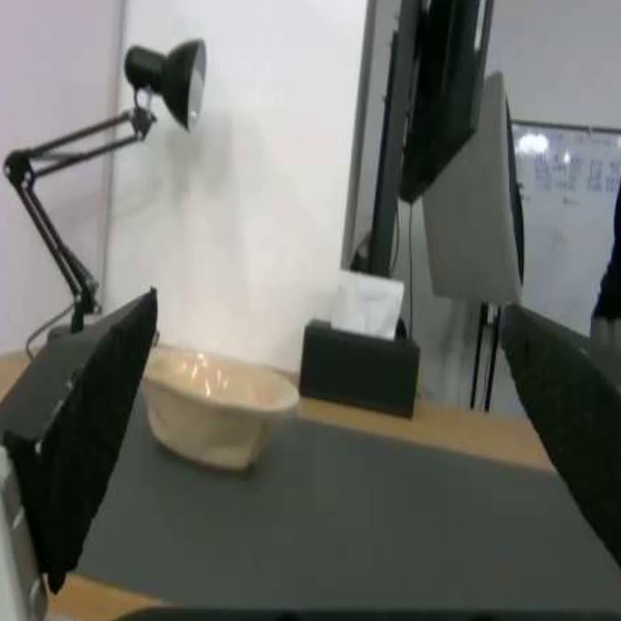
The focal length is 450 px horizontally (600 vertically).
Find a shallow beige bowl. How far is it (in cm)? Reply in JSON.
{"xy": [217, 406], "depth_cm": 43.2}
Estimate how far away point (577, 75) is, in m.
2.641
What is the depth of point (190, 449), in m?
0.468
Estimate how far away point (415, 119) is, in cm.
103.6
